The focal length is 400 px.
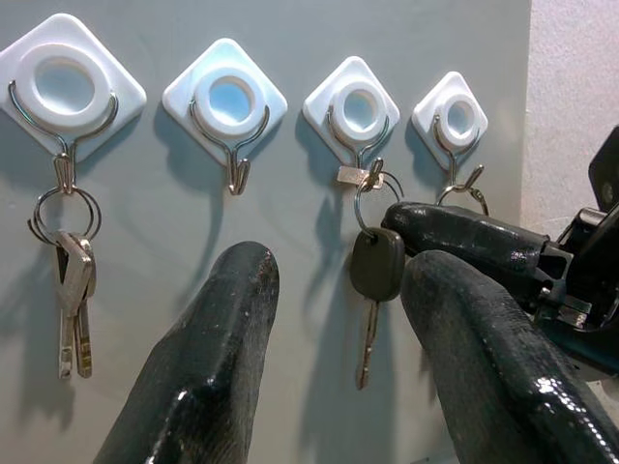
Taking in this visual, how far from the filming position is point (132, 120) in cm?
14.5

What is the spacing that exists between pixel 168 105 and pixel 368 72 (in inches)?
3.57

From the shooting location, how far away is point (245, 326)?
68 millimetres

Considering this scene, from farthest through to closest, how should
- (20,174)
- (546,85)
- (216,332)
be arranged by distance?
(546,85) > (20,174) > (216,332)

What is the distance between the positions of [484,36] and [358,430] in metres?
0.221

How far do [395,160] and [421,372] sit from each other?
11.6 cm

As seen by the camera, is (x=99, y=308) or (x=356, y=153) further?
(x=356, y=153)

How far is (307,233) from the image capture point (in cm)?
18.0

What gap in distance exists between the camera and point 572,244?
6.03 inches

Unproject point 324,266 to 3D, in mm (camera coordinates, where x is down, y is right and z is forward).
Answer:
(16, 5, 185)

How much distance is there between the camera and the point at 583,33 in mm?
263

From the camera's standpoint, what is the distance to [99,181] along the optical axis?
14.2cm

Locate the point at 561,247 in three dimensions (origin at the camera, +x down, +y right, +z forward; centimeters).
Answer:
(0.6, 9.7, 15.3)

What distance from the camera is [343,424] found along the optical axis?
7.81 inches

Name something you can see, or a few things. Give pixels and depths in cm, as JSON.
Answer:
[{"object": "black-headed key", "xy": [376, 264], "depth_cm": 17.3}]

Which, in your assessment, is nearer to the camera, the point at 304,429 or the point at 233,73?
the point at 233,73

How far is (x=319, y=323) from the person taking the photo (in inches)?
7.36

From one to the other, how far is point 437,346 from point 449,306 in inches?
0.43
